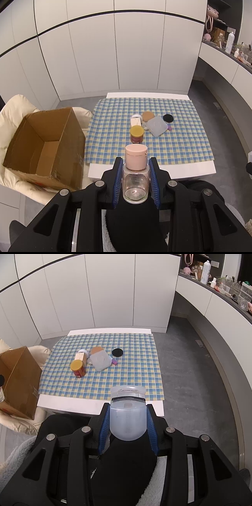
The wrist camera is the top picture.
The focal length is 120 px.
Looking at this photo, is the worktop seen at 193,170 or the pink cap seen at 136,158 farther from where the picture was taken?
the worktop
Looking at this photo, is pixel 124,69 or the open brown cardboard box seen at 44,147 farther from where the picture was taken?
pixel 124,69
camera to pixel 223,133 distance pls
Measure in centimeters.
102.7 centimeters
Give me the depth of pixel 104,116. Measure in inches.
24.6 inches
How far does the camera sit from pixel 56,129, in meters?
0.511 meters
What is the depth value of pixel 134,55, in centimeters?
108.8 centimeters
